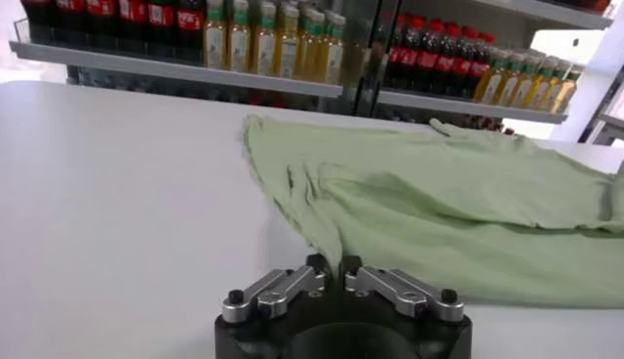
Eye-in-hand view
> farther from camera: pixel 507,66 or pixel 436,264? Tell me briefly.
Of pixel 507,66 and pixel 436,264, the one with the larger depth is pixel 507,66.
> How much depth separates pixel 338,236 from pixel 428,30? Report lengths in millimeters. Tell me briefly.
The camera's distance to pixel 428,30 is greater than its distance to pixel 338,236 by 807 mm.
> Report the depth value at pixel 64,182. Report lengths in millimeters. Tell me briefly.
Measured from the camera, pixel 64,182 is 258 mm away.
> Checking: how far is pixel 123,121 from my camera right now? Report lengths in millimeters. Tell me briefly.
The camera sees pixel 123,121 at a depth of 372 mm.
